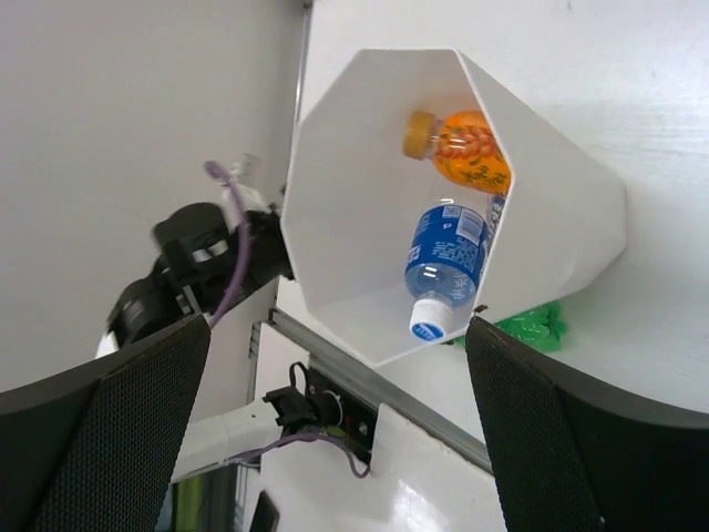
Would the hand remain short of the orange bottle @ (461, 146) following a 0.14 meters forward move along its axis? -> yep
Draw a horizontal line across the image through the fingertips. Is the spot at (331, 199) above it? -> yep
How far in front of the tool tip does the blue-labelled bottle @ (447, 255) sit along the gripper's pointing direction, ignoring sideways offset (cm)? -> roughly 14.4 centimeters
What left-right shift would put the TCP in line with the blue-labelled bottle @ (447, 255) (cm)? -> right 7.7 centimeters
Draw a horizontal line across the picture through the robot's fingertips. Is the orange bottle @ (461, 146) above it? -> yep
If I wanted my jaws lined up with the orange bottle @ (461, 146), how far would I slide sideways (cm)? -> right 9.1 centimeters
